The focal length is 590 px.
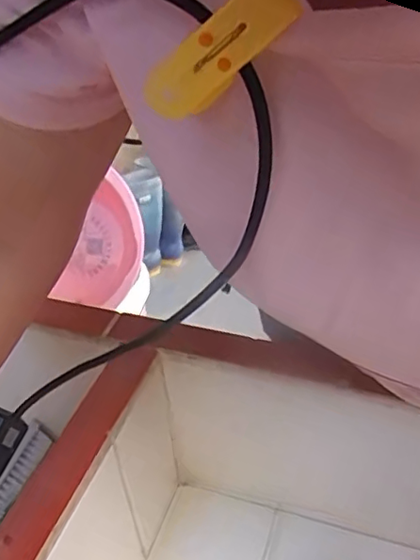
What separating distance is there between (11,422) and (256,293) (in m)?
0.174

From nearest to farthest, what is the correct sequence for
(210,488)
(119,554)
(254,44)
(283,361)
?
(254,44), (283,361), (119,554), (210,488)

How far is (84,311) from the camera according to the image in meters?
0.503

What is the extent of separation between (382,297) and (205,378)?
401 millimetres

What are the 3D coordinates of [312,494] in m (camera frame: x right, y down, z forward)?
(0.097, 0.204, 0.552)

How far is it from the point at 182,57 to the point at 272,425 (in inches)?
18.32

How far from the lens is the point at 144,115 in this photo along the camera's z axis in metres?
0.237

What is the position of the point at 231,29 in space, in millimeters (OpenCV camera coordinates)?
(7, -80, 190)

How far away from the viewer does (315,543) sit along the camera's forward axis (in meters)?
0.517

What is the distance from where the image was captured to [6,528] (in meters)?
0.354

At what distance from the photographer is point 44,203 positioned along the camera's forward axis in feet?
1.056

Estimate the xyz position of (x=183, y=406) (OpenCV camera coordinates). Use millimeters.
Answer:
(-28, 131, 606)

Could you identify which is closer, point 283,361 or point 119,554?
point 283,361

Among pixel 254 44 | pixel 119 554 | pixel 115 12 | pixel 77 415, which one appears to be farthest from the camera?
pixel 119 554

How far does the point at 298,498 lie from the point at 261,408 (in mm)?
95

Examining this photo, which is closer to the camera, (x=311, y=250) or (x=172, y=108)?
(x=172, y=108)

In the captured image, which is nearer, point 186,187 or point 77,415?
point 186,187

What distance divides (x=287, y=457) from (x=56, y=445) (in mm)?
264

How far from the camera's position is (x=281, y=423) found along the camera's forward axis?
0.596m

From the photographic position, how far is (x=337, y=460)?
56.2 cm

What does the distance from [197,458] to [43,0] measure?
460 millimetres

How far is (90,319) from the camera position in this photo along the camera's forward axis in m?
0.503

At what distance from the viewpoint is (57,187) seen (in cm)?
31.9
